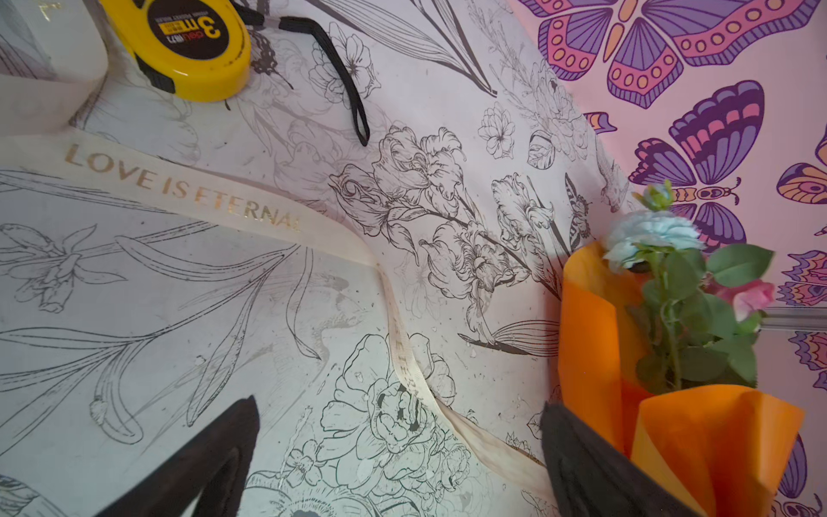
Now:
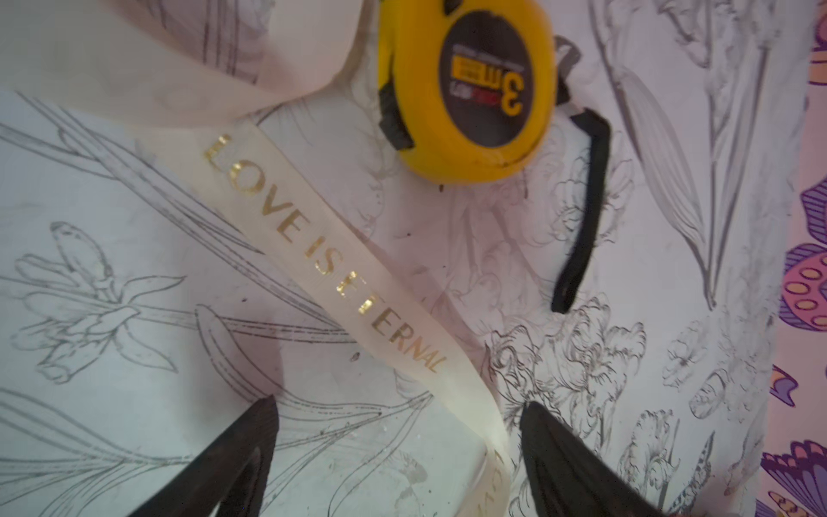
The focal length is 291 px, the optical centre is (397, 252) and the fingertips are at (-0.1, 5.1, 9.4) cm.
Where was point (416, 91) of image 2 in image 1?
[150, 50]
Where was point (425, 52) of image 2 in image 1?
[141, 29]
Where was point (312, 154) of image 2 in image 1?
[130, 129]
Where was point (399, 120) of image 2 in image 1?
[154, 71]
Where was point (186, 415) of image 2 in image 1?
[150, 302]
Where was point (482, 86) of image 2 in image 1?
[187, 31]
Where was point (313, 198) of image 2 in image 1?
[150, 159]
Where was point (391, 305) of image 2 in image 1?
[233, 194]
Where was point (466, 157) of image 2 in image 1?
[204, 69]
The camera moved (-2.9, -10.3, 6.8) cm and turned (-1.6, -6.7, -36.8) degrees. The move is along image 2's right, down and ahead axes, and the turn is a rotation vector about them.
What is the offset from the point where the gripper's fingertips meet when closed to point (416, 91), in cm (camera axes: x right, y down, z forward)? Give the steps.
Same point in image 1: (150, 50)
Lens distortion: small
Corrected for the turn = (150, 50) rotated by (1.6, 6.7, 36.8) degrees = (357, -44)
Parallax in y = -44 − 91 = -135 px
Pixels from centre = -44 − 252 = -296 px
Depth = (focal length × move down − pixels from centre × move ahead) / parallax = (291 × (-10.3) − (-296) × 6.8) / (-135) = (-2997.3 − (-2012.8)) / (-135) = -984.5 / (-135) = 7.3 cm
Right of the camera ≈ 0.5 cm
Down from the camera ≈ -3.8 cm
From the fingertips = (right, down, depth) − fingertips = (0.5, -3.8, 7.3) − (-0.1, 5.1, 9.4) = (0.6, -8.9, -2.1) cm
Between the fingers? no
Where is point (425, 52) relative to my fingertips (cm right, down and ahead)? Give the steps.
Same point in image 1: (141, 29)
Lens distortion: small
Corrected for the turn = (141, 29) rotated by (1.6, 6.7, 36.8) degrees = (362, -66)
Parallax in y = -66 − 52 = -118 px
Pixels from centre = -66 − 252 = -318 px
Depth = (focal length × move down − pixels from centre × move ahead) / parallax = (291 × (-10.3) − (-318) × 6.8) / (-118) = (-2997.3 − (-2162.4)) / (-118) = -834.9 / (-118) = 7.1 cm
Right of the camera ≈ 0.7 cm
Down from the camera ≈ -4.6 cm
From the fingertips = (right, down, depth) − fingertips = (0.7, -4.6, 7.1) − (-0.1, 5.1, 9.4) = (0.8, -9.7, -2.3) cm
Between the fingers? no
